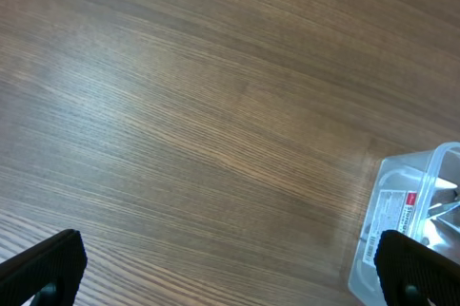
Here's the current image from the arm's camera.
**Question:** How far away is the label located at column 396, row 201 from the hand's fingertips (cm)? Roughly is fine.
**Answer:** 27 centimeters

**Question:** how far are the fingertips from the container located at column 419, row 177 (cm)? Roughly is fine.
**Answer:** 26 centimeters

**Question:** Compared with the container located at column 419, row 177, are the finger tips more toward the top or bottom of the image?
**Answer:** bottom

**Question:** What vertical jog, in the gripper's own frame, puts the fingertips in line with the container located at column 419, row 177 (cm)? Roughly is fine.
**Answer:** down 9 centimeters

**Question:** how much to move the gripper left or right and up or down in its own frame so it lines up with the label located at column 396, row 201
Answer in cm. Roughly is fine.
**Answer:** right 16 centimeters, then down 12 centimeters

